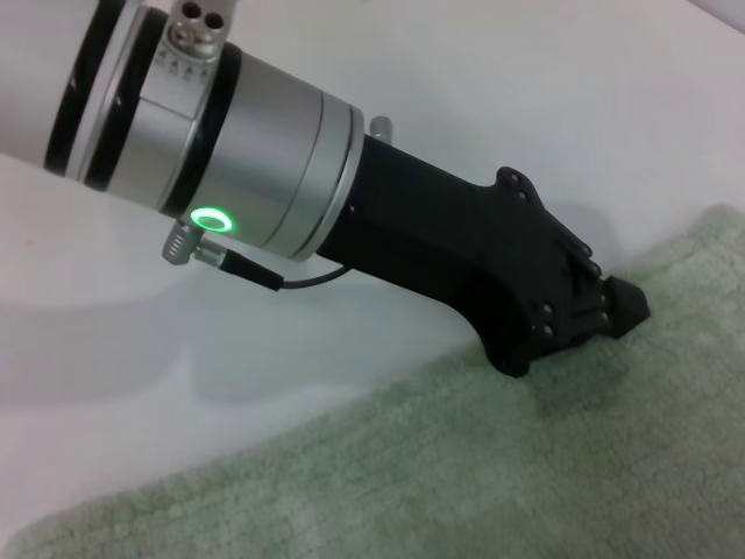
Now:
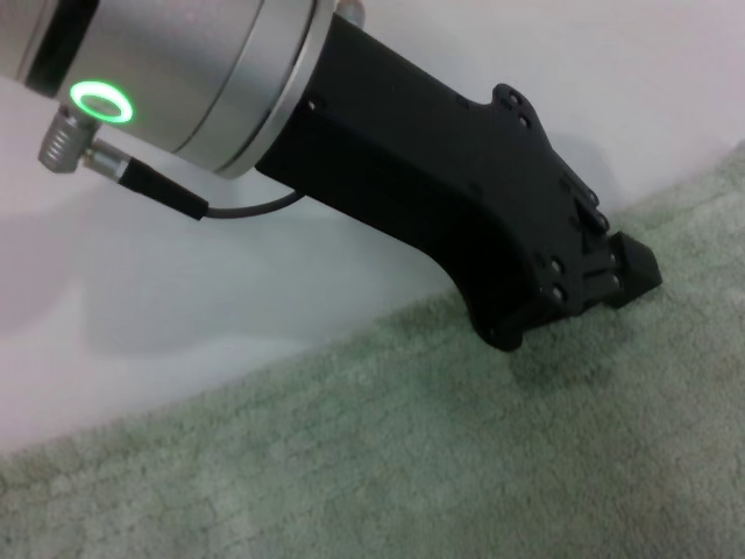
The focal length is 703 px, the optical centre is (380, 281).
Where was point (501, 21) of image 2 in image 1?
[507, 112]
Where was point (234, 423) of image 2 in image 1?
[303, 458]
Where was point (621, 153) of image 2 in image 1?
[609, 221]
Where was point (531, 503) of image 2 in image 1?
[536, 513]
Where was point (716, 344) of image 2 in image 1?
[687, 379]
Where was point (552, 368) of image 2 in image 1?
[552, 405]
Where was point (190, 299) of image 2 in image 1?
[264, 362]
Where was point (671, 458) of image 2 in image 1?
[649, 473]
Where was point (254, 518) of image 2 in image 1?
[321, 532]
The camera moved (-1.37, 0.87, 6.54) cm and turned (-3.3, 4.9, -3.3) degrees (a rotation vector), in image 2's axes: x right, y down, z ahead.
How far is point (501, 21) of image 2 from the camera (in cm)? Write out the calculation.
Match in image 1: (507, 112)
Lens distortion: small
Without the rotation = (507, 112) rotated by (3.3, -4.9, 3.3) degrees = (458, 77)
Parallax in y = 77 - 21 = 56 px
Pixels from centre = 77 - 281 = -204 px
Depth = (focal length · move down - pixels from centre · move ahead) / parallax = (703 · 0.87 - (-204) · 6.54) / 56 = (611.61 - (-1334.16)) / 56 = 1945.77 / 56 = 34.7 cm
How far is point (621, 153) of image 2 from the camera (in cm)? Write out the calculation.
Match in image 1: (609, 221)
Lens distortion: small
Without the rotation = (609, 221) rotated by (3.3, -4.9, 3.3) degrees = (549, 193)
Parallax in x = 549 - 621 = -72 px
Pixels from centre = 549 - 380 = 169 px
Depth = (focal length · move right - pixels from centre · move ahead) / parallax = (703 · (-1.37) - 169 · 6.54) / (-72) = (-963.11 - 1105.26) / (-72) = -2068.37 / (-72) = 28.7 cm
